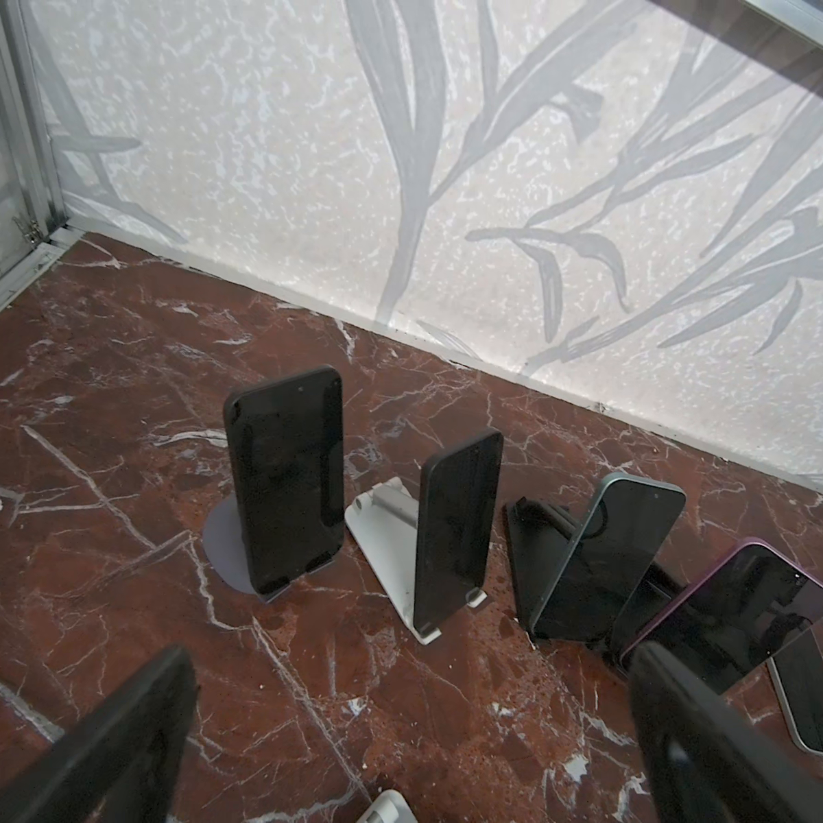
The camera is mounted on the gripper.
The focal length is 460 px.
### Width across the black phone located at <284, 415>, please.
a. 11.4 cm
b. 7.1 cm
b

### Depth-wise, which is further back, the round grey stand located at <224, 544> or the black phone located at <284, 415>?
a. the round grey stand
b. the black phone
a

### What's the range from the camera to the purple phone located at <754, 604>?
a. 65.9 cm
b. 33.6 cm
b

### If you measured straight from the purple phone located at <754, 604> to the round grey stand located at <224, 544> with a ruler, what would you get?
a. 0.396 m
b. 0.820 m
a

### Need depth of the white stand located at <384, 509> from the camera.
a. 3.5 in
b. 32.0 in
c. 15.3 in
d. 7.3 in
c

